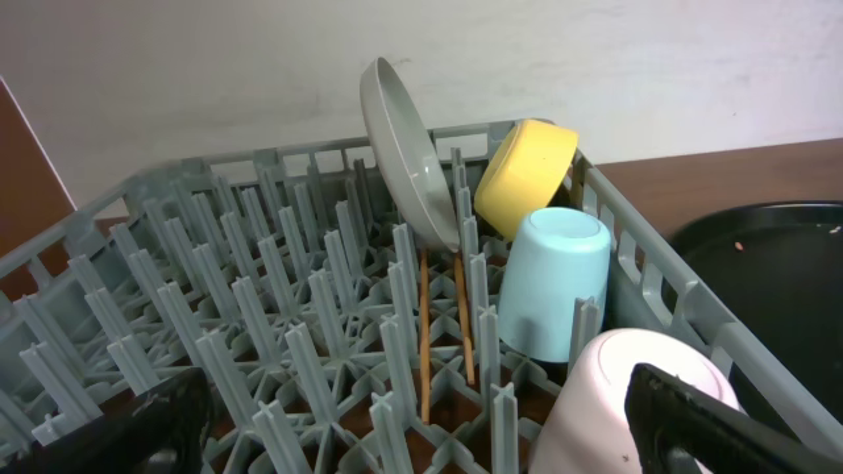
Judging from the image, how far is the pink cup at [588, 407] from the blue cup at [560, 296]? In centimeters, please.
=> approx. 10.4 cm
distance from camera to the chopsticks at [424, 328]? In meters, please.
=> approx. 0.322 m
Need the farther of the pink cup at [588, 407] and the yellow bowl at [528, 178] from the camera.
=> the yellow bowl
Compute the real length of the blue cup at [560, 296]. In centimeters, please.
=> approx. 10.1 cm
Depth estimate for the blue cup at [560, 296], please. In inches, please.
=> approx. 10.3 in
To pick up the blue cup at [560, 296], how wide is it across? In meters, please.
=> approx. 0.065 m
